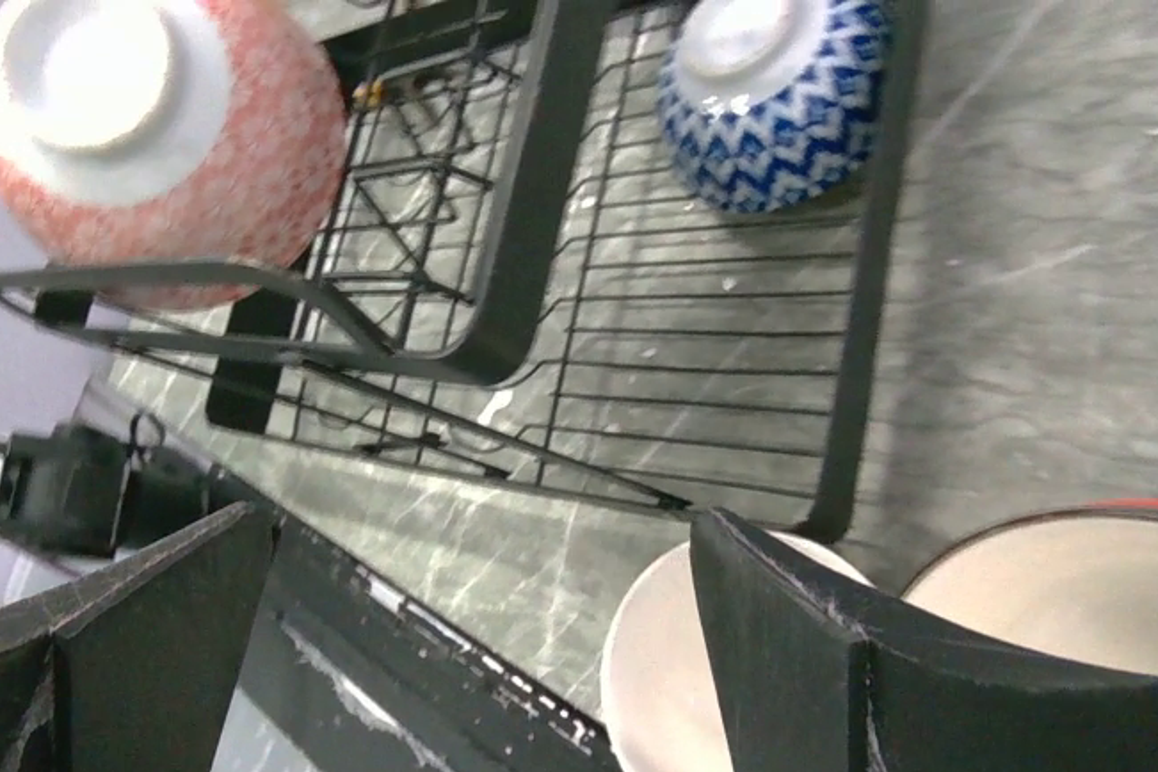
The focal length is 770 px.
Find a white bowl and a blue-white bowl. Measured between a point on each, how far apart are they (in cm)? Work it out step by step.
White bowl: at (659, 703), depth ≈ 30.9 cm
Blue-white bowl: at (769, 79), depth ≈ 31.4 cm
Gap across the image ≈ 25.8 cm
Depth gap = 31.4 − 30.9 = 0.5 cm
Straight-line distance = √(gap across the image² + depth gap²) = √(25.8² + 0.5²) = 25.8 cm
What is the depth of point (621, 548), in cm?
38.6
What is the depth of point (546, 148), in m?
0.147
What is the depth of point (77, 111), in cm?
20.6
